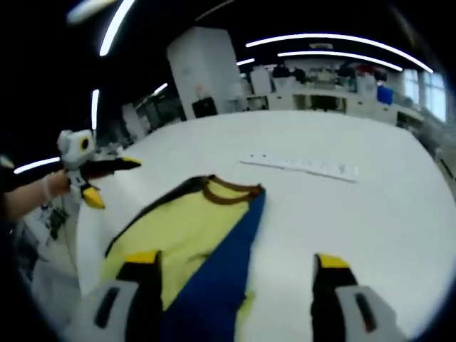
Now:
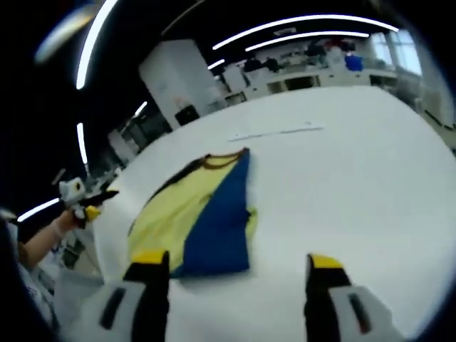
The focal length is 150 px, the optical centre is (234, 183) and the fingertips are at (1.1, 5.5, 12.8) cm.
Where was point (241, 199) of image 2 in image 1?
[244, 268]
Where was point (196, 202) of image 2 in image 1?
[186, 253]
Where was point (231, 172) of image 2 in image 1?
[237, 223]
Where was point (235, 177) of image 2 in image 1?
[241, 235]
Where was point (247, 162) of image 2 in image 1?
[259, 213]
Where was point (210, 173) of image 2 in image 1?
[210, 207]
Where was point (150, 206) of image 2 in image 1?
[133, 230]
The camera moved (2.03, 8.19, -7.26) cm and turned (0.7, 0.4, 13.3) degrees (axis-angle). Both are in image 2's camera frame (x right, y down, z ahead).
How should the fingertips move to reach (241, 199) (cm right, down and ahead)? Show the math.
In image 1: (244, 268)
Lens distortion: too large to triangulate
Depth: about 22.0 cm
Right of the camera: about 1.1 cm
Down from the camera: about 2.2 cm
Offset = (right, down, depth) - fingertips = (1.1, 2.2, 22.0) - (1.1, 5.5, 12.8) = (0.0, -3.3, 9.2) cm
If I closed now, would that point be between the fingertips? no
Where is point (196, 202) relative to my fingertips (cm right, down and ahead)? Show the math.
In image 1: (186, 253)
Lens distortion: too large to triangulate
Depth: about 27.1 cm
Right of the camera: about -7.1 cm
Down from the camera: about 3.5 cm
Offset = (right, down, depth) - fingertips = (-7.1, 3.5, 27.1) - (1.1, 5.5, 12.8) = (-8.2, -2.0, 14.3) cm
If I closed now, would that point be between the fingertips? no
